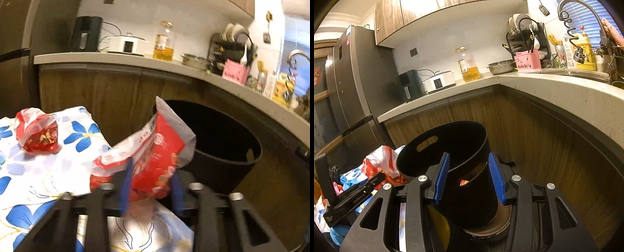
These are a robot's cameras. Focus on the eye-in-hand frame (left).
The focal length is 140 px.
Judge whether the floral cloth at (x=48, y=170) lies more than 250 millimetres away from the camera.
No.
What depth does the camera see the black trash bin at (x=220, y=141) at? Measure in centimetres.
32.4 centimetres.
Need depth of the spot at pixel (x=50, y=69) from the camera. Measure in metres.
0.535 metres.
